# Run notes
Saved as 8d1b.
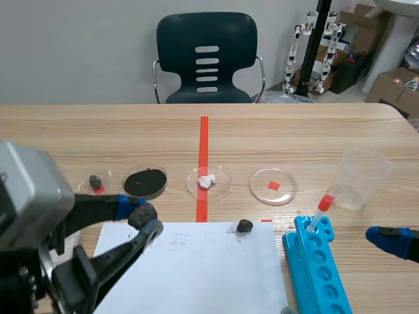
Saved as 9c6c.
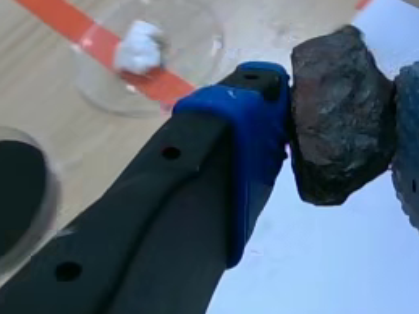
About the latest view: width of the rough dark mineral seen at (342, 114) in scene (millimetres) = 23
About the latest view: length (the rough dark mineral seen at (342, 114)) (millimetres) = 40
